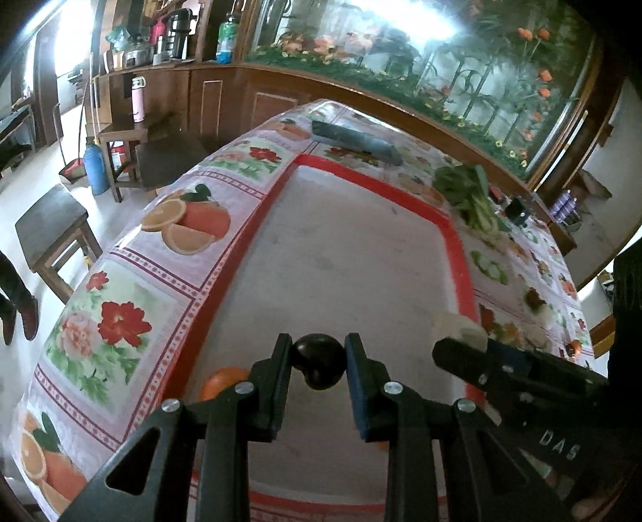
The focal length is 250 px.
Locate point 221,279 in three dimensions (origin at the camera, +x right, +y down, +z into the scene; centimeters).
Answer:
(-6.0, 0.2, 14.6)

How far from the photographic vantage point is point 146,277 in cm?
14.6

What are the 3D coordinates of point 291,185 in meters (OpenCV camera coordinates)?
(-0.027, -0.098, 0.251)

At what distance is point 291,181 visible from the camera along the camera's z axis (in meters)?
0.251

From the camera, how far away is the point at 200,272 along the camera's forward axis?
0.545 feet

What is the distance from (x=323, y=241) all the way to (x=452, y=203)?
27.4cm

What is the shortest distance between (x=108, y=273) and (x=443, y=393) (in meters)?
0.276

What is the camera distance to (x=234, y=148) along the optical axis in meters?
0.266

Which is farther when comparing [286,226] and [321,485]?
[286,226]

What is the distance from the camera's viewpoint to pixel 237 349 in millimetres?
144

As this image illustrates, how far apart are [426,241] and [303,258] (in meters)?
0.156

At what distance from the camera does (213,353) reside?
0.137m

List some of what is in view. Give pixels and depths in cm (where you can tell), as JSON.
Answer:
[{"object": "red-rimmed tray", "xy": [354, 268], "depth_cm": 21.1}, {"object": "pale chunk", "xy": [460, 326], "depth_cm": 12.6}, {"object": "orange", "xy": [223, 382]}]

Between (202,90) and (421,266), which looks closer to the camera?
(421,266)

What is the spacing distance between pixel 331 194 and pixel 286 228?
3.18 inches

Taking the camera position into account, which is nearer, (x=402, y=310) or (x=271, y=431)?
(x=271, y=431)

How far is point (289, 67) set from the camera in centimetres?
87.6

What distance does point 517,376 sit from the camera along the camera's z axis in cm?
7.8
